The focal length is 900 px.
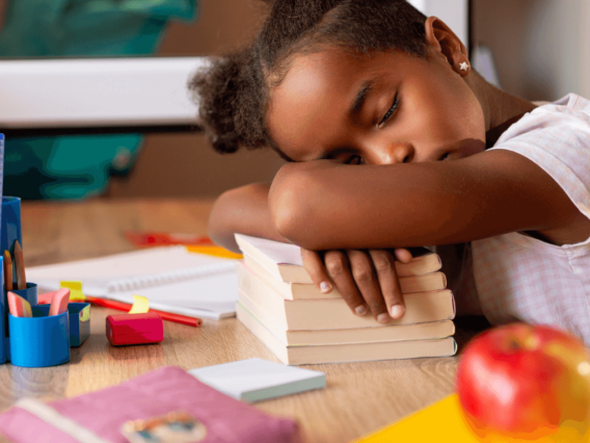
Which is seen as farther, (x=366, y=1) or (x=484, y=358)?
(x=366, y=1)

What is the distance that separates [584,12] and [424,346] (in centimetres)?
132

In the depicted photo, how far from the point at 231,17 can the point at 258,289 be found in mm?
796

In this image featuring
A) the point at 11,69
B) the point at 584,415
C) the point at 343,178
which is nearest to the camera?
the point at 584,415

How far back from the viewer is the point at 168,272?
3.29 feet

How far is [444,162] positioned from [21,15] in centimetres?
101

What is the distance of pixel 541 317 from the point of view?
823mm

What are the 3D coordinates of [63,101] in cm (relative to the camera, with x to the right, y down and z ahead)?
(-32, -17, 123)

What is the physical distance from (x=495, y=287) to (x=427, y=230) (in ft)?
0.60

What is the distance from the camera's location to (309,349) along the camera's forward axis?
0.68m

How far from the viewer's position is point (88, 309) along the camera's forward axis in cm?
76

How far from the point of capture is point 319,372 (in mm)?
630

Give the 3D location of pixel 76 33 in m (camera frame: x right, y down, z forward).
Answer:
(-0.37, -0.32, 1.53)

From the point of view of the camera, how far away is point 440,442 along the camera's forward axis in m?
0.49

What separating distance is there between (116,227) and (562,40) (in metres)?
1.05

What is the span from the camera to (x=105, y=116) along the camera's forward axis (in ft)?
4.05

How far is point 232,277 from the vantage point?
0.99 m

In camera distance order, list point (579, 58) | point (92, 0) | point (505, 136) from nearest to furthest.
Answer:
point (505, 136) < point (92, 0) < point (579, 58)

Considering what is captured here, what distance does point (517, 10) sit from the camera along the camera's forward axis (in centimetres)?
212

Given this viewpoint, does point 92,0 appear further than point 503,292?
Yes

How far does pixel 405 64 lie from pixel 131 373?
1.26ft

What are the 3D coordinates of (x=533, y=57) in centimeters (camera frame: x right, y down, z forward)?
(54, -37, 205)
